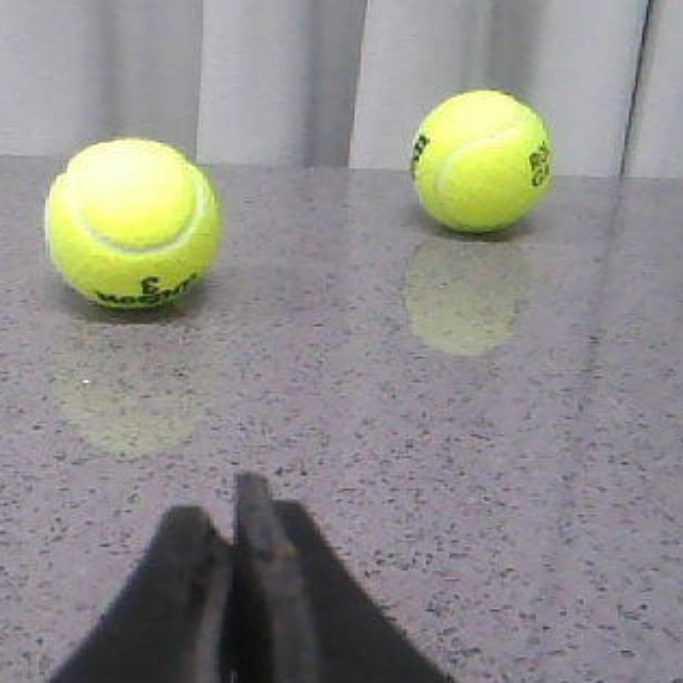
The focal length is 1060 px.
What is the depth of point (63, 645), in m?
0.24
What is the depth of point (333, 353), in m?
0.39
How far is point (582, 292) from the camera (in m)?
0.45
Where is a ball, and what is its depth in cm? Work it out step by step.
Pixel: (478, 163)
Opposite edges: (480, 91), (480, 232)
Apparent size = 232 - 91 = 141 px
Physical size ≈ 6.6 cm
Depth = focal length · physical size / apparent size = 1060 · 6.6 / 141 = 49.6 cm
